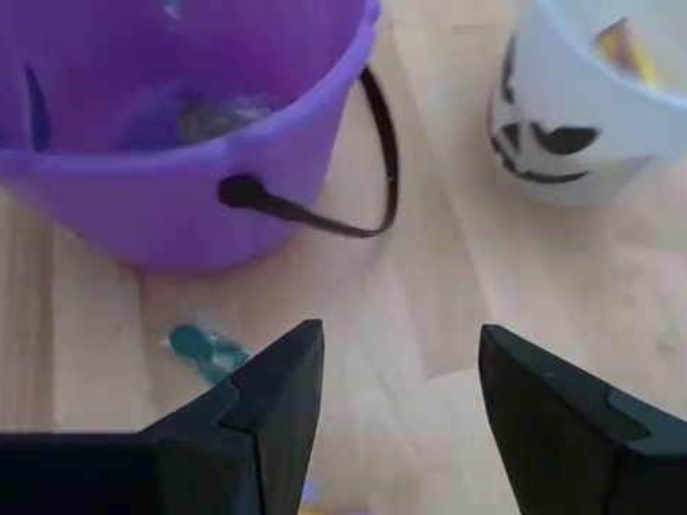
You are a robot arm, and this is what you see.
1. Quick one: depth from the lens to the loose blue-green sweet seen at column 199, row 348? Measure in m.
0.245 meters
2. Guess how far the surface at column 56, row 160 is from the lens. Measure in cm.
13.3 centimeters
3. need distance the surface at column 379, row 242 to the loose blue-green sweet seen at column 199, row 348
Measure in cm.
11.8 centimeters
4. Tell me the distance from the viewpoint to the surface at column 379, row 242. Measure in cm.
28.0 centimeters
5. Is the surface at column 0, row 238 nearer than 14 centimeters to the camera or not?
nope
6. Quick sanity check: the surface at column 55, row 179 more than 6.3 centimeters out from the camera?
yep
